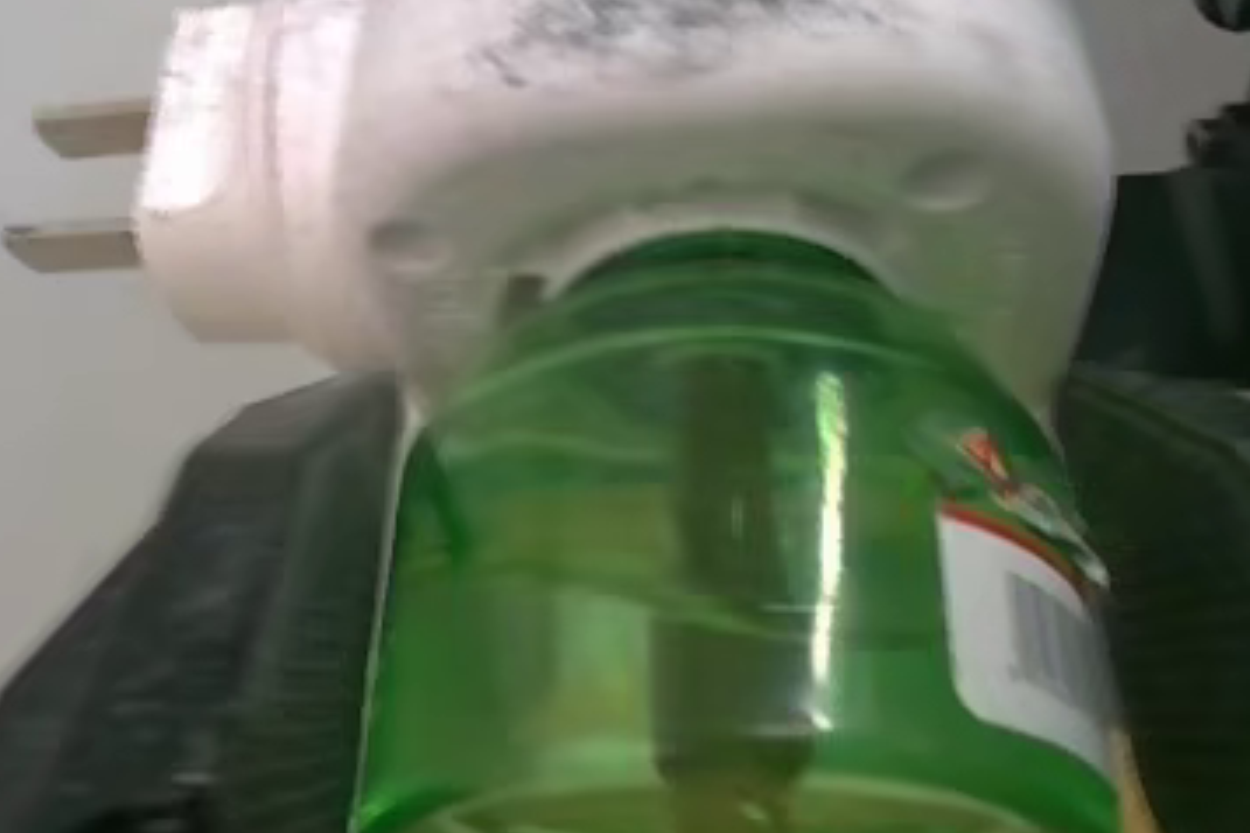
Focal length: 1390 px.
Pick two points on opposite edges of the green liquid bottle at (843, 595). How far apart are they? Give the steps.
Actual size: about 3.9 cm
Edges: (390, 595), (1094, 595)
Size in pixels = 1094 - 390 = 704 px
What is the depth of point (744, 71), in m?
0.080
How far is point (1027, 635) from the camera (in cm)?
7.1
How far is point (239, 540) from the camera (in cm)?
7.2
